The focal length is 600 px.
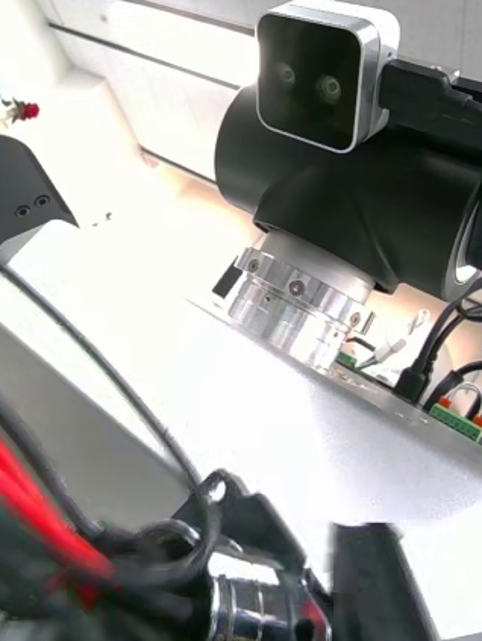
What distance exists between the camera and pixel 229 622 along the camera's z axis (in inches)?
3.44

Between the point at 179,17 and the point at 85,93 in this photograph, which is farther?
the point at 85,93

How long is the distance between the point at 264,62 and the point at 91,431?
143 millimetres

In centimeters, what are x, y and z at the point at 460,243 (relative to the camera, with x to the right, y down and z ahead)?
(8.2, -2.9, 22.2)

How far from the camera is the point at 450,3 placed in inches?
61.73

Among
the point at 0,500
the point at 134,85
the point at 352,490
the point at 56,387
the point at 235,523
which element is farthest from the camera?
the point at 134,85

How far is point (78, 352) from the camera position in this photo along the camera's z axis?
21.7 centimetres

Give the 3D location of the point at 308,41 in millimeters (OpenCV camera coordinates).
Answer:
(22, -93, 191)

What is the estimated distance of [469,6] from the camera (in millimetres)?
1542

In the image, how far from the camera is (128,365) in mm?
212

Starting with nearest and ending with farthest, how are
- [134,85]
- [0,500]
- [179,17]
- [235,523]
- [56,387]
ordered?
[0,500]
[235,523]
[56,387]
[179,17]
[134,85]

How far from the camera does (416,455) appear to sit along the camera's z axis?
18.5cm

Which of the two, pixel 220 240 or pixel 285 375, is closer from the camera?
pixel 285 375

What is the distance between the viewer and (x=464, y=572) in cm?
15.7

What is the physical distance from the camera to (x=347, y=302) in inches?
9.86

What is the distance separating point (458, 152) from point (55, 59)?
323.8 centimetres

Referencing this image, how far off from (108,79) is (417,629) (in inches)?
129.93

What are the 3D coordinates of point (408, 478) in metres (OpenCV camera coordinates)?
(0.049, 0.046, 0.177)

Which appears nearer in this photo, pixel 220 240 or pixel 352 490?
pixel 352 490

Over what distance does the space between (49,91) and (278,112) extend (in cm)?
317.6

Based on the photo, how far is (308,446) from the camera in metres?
0.19

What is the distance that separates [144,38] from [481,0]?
1.54 m

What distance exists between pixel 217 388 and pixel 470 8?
67.47 inches
